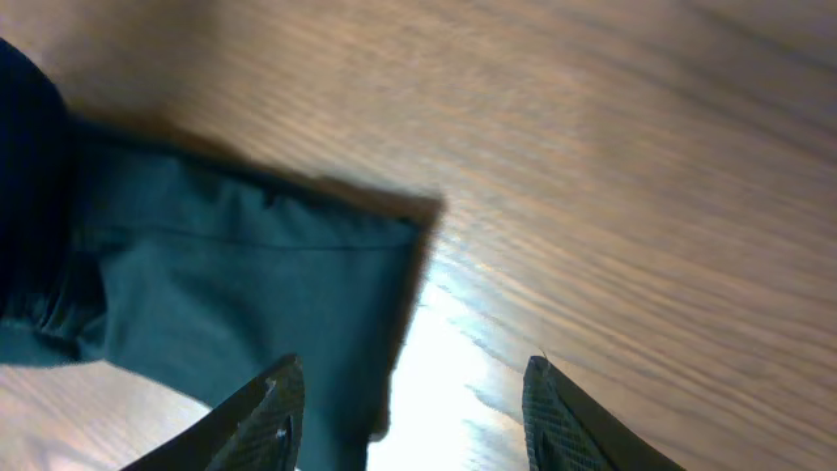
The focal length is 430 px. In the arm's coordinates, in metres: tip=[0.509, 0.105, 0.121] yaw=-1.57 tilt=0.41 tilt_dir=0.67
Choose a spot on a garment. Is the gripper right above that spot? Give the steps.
Garment: pixel (219, 270)
Where the gripper would land: (481, 275)
Gap right in the picture ≈ -0.152 m
Gap up in the picture ≈ -0.005 m
Picture right, in the arm's axes = (cos(yaw), sin(yaw)) = (cos(-1.57), sin(-1.57)) = (0.001, -1.000)
Picture up, in the arm's axes = (-sin(yaw), cos(yaw)) = (1.000, 0.001)
Move = gap right × picture right + gap up × picture up = -0.152 × (0.001, -1.000) + (-0.005) × (1.000, 0.001) = (-0.005, 0.152) m
New position = tip + move = (0.509, 0.105) + (-0.005, 0.152) = (0.504, 0.257) m
Distance to move = √((-0.005)² + 0.152²) = 0.152 m
Lined up (within 0.02 m)? 0.152 ≥ 0.02, so no
